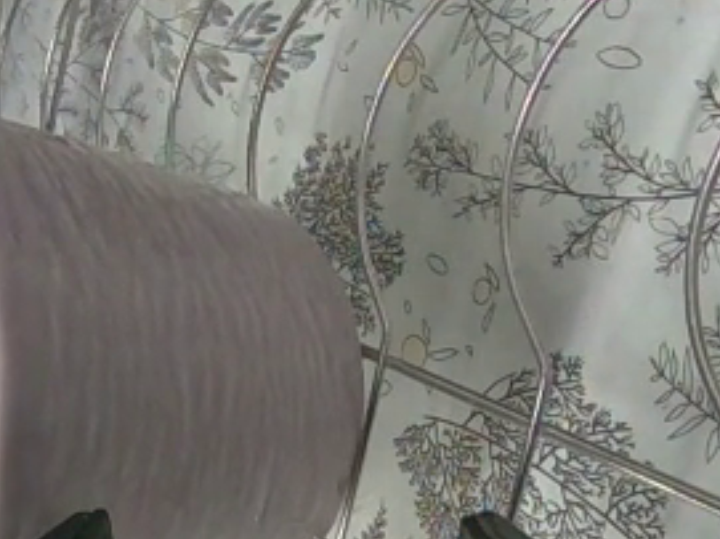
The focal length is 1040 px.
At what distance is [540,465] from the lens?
22.7 cm

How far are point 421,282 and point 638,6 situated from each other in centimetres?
8.0

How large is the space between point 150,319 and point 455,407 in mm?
105

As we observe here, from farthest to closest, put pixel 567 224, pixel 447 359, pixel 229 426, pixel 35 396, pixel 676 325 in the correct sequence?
pixel 447 359 > pixel 567 224 > pixel 676 325 > pixel 229 426 > pixel 35 396

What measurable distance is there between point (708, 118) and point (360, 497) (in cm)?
12.5

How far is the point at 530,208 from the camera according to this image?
23.9cm

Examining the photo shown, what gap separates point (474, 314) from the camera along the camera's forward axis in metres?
0.247

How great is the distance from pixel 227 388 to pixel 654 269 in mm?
92

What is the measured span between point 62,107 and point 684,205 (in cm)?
28.8

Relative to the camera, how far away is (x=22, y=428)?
0.140 m

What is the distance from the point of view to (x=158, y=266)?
0.170 m

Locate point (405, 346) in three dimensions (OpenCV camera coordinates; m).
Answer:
(0.011, 0.020, 0.263)

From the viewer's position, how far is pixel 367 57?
0.287 m

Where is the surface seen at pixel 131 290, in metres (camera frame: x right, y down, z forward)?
(-0.036, 0.003, 0.162)

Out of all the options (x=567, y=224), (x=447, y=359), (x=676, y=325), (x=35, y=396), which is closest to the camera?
(x=35, y=396)

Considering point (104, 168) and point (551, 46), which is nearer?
point (104, 168)

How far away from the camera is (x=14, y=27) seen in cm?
47.1

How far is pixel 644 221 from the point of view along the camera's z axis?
0.216 metres

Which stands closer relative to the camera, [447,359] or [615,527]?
[615,527]

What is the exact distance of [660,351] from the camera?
209 millimetres

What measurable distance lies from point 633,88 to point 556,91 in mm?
20

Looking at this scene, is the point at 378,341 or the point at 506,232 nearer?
the point at 506,232

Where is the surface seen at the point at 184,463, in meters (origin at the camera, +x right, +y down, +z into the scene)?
(-0.028, 0.031, 0.165)
